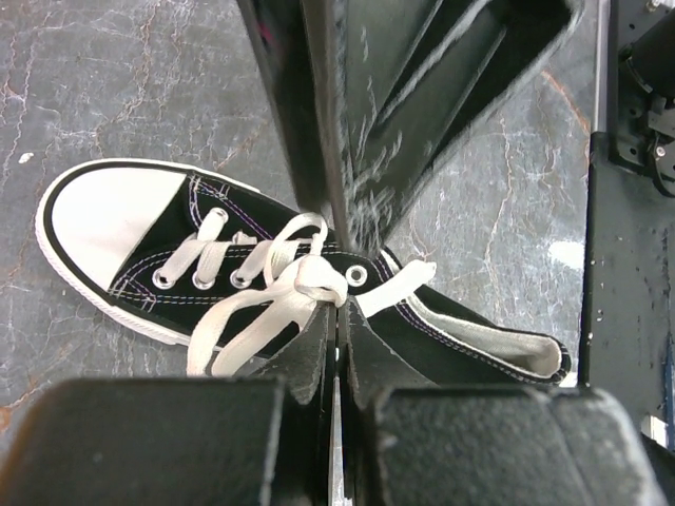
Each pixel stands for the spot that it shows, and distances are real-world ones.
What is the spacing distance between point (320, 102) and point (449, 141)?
0.036 m

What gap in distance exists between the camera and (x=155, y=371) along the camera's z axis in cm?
20.8

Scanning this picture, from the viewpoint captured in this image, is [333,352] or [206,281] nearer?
[333,352]

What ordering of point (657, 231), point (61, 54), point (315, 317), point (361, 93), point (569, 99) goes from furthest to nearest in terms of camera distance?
point (569, 99) → point (657, 231) → point (61, 54) → point (315, 317) → point (361, 93)

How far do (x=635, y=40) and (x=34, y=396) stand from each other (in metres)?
0.507

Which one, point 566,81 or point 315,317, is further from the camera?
point 566,81

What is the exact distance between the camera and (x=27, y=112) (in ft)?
0.768

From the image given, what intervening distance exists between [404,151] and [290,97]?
3.4 centimetres

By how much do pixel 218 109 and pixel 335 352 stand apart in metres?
0.216

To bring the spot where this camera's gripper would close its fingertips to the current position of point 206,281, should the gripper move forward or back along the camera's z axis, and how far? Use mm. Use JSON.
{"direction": "forward", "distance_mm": 32}

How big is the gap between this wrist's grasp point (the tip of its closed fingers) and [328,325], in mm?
34

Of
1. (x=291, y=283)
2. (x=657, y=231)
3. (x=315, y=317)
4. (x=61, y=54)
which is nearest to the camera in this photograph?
(x=315, y=317)

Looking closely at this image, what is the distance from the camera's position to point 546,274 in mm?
279

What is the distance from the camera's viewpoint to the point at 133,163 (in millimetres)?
203

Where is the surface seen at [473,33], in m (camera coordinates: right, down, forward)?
(0.031, -0.052, 0.097)

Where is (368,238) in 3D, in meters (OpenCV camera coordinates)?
(0.007, -0.004, 0.114)

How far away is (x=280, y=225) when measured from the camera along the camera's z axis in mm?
216

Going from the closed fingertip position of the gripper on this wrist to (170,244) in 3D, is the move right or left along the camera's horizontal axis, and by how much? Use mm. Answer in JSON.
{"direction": "left", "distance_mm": 77}

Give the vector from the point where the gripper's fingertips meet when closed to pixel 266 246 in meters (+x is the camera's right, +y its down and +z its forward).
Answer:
(-0.032, -0.022, 0.032)

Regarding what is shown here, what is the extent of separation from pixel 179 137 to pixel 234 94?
0.047 m

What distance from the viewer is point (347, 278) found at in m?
0.183

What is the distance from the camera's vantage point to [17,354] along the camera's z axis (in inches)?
7.74

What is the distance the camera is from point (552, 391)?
3.4 centimetres

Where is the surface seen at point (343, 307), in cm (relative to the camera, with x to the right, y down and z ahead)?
(0.0, 1.7, 13.4)

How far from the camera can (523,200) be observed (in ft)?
0.966

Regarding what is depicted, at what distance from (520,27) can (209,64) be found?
228 millimetres

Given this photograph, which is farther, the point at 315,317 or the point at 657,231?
the point at 657,231
